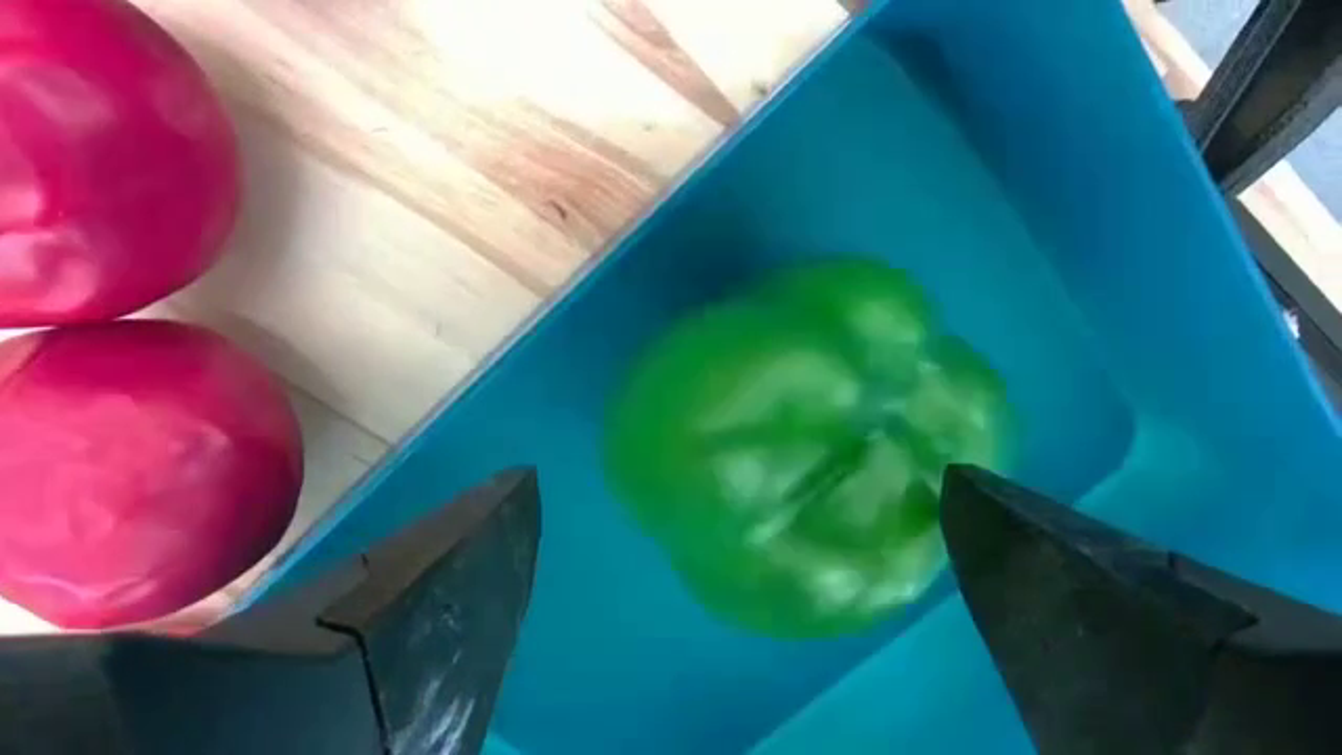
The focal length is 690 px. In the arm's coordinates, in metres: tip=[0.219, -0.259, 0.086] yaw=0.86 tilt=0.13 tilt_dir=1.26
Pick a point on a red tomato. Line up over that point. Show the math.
Red tomato: at (152, 449)
Spot straight below the gripper: (722, 442)
Gap right in the image ≈ -0.110 m
Gap up in the image ≈ -0.002 m
Image right, in the arm's axes = (cos(yaw), sin(yaw)) = (cos(0.86), sin(0.86)) = (0.652, 0.758)
Image up, in the arm's axes = (-sin(yaw), cos(yaw)) = (-0.758, 0.652)
Move = gap right × image right + gap up × image up = -0.110 × (0.652, 0.758) + (-0.002) × (-0.758, 0.652) = (-0.070, -0.085) m
Goal = tip + move = (0.219, -0.259) + (-0.070, -0.085) = (0.149, -0.344) m
Distance to move = √((-0.070)² + (-0.085)²) = 0.110 m
Already lined up (within 0.02 m)? 0.110 ≥ 0.02, so no
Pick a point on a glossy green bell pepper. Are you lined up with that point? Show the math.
Glossy green bell pepper: at (804, 401)
Spot straight below the gripper: (722, 442)
Gap right in the image ≈ 0.015 m
Gap up in the image ≈ 0.007 m
Image right, in the arm's axes = (cos(yaw), sin(yaw)) = (cos(0.86), sin(0.86)) = (0.652, 0.758)
Image up, in the arm's axes = (-sin(yaw), cos(yaw)) = (-0.758, 0.652)
Move = gap right × image right + gap up × image up = 0.015 × (0.652, 0.758) + 0.007 × (-0.758, 0.652) = (0.004, 0.016) m
Goal = tip + move = (0.219, -0.259) + (0.004, 0.016) = (0.223, -0.243) m
Distance to move = √(0.004² + 0.016²) = 0.016 m
Lined up (within 0.02 m)? 0.016 < 0.02, so yes
